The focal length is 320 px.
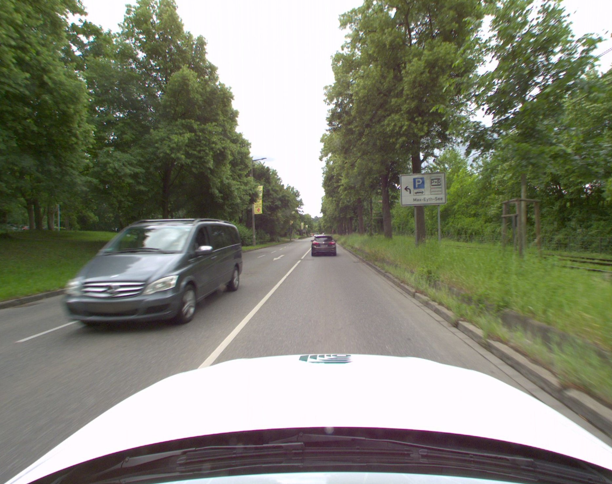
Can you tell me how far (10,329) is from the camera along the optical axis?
235 inches

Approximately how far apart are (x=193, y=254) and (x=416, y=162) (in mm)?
12267

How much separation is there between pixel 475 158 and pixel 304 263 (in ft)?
33.8

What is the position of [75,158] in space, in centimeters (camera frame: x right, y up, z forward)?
(-1069, 382, 1523)

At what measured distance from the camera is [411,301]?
695 cm

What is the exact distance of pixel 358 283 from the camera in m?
9.71

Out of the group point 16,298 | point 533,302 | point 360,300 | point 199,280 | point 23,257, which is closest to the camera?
point 533,302

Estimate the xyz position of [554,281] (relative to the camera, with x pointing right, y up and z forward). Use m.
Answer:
(4.06, -0.63, 5.04)

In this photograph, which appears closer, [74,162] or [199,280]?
[199,280]

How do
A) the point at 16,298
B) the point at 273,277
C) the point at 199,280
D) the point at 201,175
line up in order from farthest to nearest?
1. the point at 201,175
2. the point at 273,277
3. the point at 16,298
4. the point at 199,280

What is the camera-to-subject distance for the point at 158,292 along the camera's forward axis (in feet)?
19.6

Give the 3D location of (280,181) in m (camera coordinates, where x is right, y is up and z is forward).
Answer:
(-5.60, 13.26, 71.01)

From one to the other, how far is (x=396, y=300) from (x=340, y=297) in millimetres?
1314

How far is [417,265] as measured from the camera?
8767 millimetres

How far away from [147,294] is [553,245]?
2998 centimetres

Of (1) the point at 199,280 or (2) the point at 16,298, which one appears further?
(2) the point at 16,298

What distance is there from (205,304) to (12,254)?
40.8 feet

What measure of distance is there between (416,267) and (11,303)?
34.7 ft

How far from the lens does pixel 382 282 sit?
32.0 feet

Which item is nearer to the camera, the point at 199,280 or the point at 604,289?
the point at 604,289

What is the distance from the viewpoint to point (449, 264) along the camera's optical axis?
7142 millimetres

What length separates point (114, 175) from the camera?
16678mm

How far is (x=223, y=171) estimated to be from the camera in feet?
80.8
